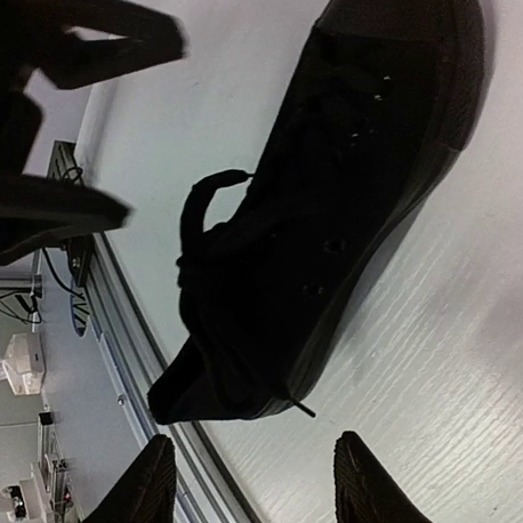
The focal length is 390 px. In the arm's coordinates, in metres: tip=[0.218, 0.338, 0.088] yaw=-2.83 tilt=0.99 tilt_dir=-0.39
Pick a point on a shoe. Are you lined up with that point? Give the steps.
Shoe: pixel (373, 123)
Going straight down, the gripper lands at: (421, 384)
Offset right in the image ≈ 0.009 m, after correcting for the viewing angle (in raw pixels, the point is left of the landing spot)
Offset up in the image ≈ 0.097 m
Image right, in the arm's axes = (cos(yaw), sin(yaw)) = (cos(-2.83), sin(-2.83)) = (-0.952, -0.307)
Image up, in the arm's axes = (-sin(yaw), cos(yaw)) = (0.307, -0.952)
Move = offset right * image right + offset up * image up = 0.009 * (-0.952, -0.307) + 0.097 * (0.307, -0.952) = (0.021, -0.095) m
Target = tip + move = (0.218, 0.338) + (0.021, -0.095) = (0.239, 0.243) m
Distance to move = sqrt(0.021^2 + (-0.095)^2) = 0.097 m
Lined up (within 0.02 m)? 0.097 >= 0.02, so no
